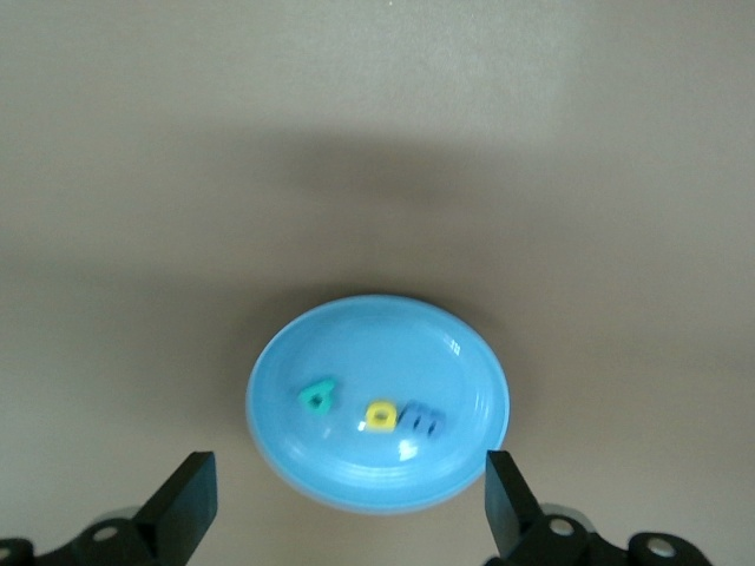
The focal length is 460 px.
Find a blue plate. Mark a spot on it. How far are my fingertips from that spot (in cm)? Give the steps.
Where the fingertips would meet: at (352, 461), depth: about 16.4 cm
Blue plate: at (379, 395), depth: about 36.2 cm
Forward = object depth - fingertip depth = 36.2 - 16.4 = 19.8 cm
Right of the fingertips: about 0.9 cm
Down from the fingertips: about 2.3 cm
Straight-line distance = sqrt(forward^2 + right^2 + down^2) = sqrt(19.8^2 + 0.9^2 + 2.3^2) = 20.0 cm
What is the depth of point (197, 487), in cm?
13.5
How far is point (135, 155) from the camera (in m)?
0.300
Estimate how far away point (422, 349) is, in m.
0.344
